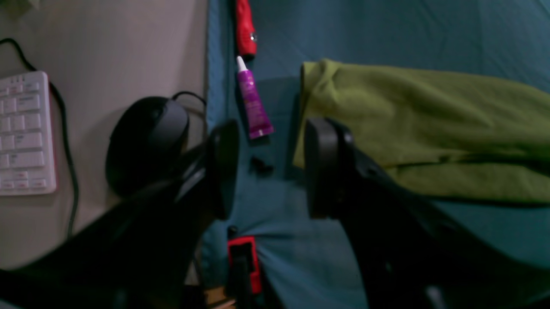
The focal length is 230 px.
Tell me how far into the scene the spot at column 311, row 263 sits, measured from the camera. ~9.5 in
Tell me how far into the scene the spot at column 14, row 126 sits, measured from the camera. ~8.9 in
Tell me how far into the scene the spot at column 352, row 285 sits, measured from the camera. ~9.4 in
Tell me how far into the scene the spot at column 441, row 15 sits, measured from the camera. ~10.2 in
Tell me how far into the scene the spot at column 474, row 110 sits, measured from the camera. ~9.4 in
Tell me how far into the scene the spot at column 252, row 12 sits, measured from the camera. ~9.9 in
